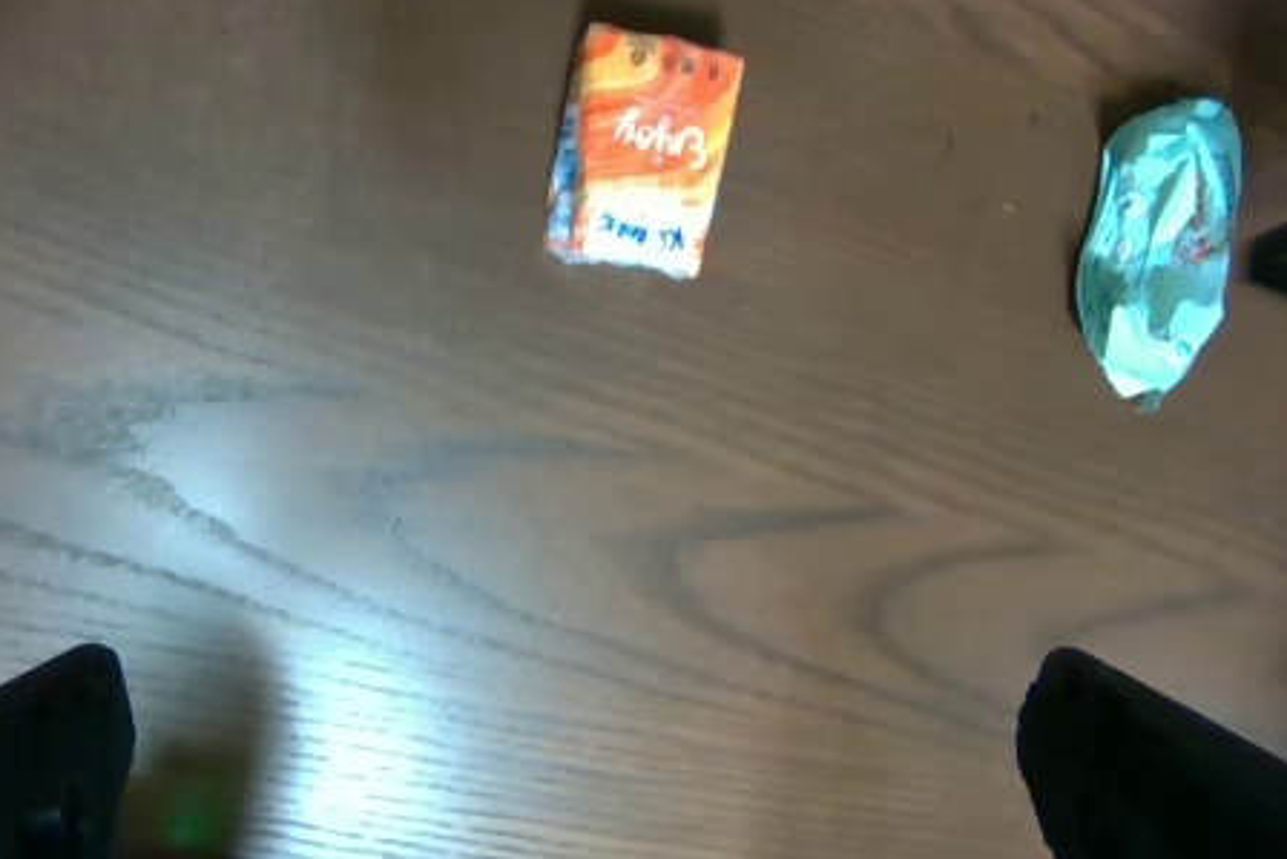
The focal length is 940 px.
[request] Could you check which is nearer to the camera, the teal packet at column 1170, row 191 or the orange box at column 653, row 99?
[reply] the orange box
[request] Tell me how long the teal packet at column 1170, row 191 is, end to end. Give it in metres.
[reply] I'd guess 0.117 m.
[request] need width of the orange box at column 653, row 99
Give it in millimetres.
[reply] Roughly 52 mm.
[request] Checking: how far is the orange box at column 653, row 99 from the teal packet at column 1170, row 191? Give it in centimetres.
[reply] I'd say 21.2 cm.
